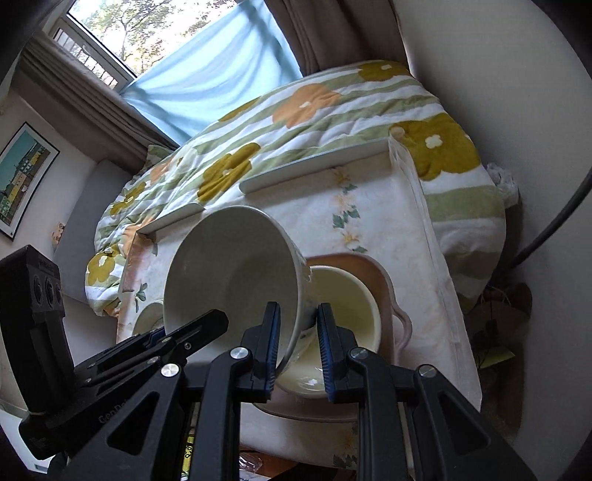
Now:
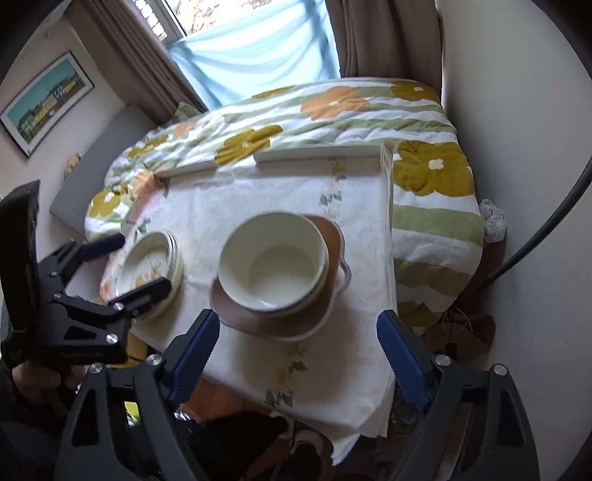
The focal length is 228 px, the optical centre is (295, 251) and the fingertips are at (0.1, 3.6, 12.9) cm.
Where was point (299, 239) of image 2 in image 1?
[340, 295]
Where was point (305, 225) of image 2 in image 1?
[343, 280]
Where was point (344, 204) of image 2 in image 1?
[364, 221]
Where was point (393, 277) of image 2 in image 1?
[454, 299]
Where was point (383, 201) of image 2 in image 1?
[408, 204]
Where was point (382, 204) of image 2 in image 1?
[408, 209]
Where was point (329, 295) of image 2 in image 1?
[391, 352]
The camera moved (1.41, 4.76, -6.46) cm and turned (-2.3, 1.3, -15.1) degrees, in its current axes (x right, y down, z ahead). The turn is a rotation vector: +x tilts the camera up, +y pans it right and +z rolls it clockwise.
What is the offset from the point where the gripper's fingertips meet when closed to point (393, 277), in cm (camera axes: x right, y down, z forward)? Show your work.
Match in image 1: (454, 299)
Lens distortion: too large to triangulate
Depth by eye ≈ 26.5 cm
Right of the camera ≈ 12.2 cm
Down from the camera ≈ 3.2 cm
From the fingertips = (right, down, depth) − fingertips = (12.2, 3.2, 26.5) − (0.1, 3.6, 12.9) = (12.1, -0.4, 13.6) cm
Would the fingertips close on that exact spot? no
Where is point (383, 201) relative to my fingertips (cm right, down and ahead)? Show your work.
Match in image 1: (408, 204)
Lens distortion: too large to triangulate
Depth by eye ≈ 32.2 cm
Right of the camera ≈ 13.4 cm
Down from the camera ≈ -7.7 cm
From the fingertips = (right, down, depth) − fingertips = (13.4, -7.7, 32.2) − (0.1, 3.6, 12.9) = (13.3, -11.3, 19.3) cm
Would the fingertips close on that exact spot? no
